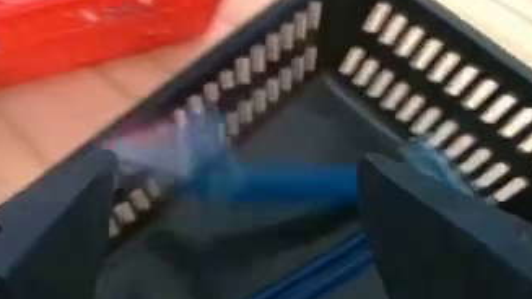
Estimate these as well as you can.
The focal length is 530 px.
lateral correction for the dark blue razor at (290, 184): right
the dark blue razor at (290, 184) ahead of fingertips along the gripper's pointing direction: 6 centimeters
